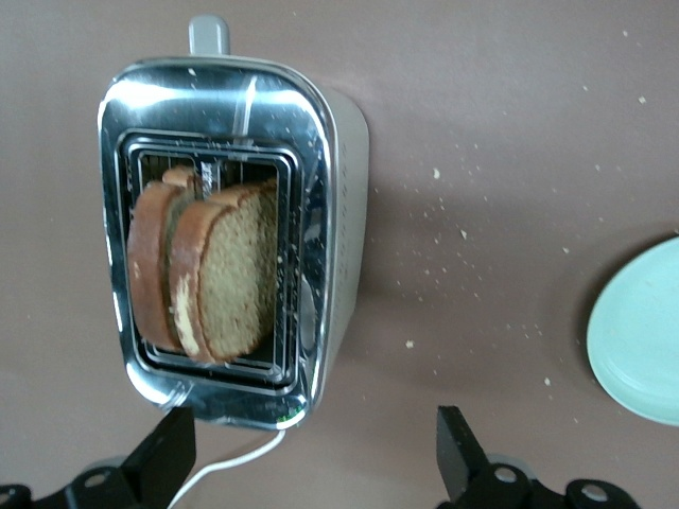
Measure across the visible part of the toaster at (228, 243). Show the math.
Physical span ≈ 24.5 cm
Endpoints: (221, 424), (236, 57)
Apparent span = sqrt((236 - 221)^2 + (424 - 57)^2) = 367 px
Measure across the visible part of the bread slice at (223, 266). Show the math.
Physical span ≈ 10.1 cm
Endpoints: (223, 191), (223, 361)
Apparent span = 361 - 191 = 170 px
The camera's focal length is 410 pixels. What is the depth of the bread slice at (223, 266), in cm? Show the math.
Distance from the camera = focal length * physical span / apparent span = 410 * 10.1 / 170 = 24.4 cm
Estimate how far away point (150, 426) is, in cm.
55.7
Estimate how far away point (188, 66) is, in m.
0.227
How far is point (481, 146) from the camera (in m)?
0.381
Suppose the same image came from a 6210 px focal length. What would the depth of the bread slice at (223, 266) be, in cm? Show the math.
Distance from the camera = focal length * physical span / apparent span = 6210 * 10.1 / 170 = 368.9 cm
